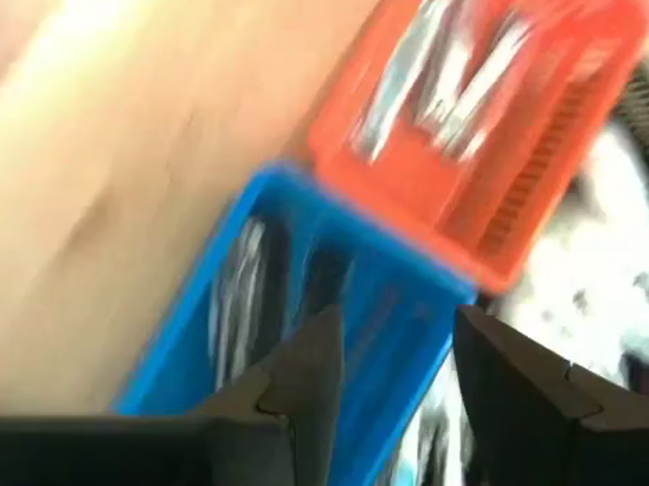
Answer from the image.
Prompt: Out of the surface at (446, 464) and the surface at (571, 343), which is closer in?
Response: the surface at (571, 343)

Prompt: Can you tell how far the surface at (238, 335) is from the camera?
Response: 186 mm

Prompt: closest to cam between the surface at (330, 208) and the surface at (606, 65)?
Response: the surface at (330, 208)

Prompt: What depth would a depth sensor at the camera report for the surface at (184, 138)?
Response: 194 mm

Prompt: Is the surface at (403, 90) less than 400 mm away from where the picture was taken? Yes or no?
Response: yes

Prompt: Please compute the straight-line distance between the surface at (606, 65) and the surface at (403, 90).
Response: 97 mm

